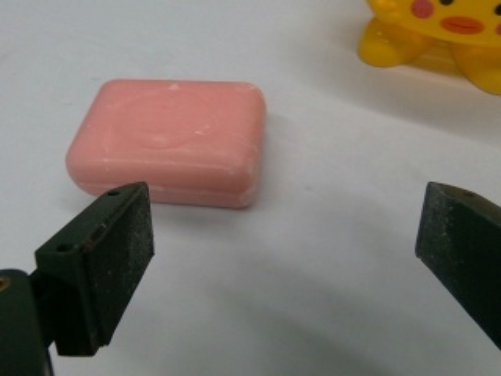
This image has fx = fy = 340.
Prompt: Would you say the pink soap bar at (x=169, y=133) is wider than 30 mm?
Response: Yes

Prompt: From end to end, how long is the pink soap bar at (x=169, y=133)? Roughly is fine.
Response: 75 mm

Prompt: How far away does the pink soap bar at (x=169, y=133) sit from the point where this was shot? Roughly is fine.
Response: 134 mm

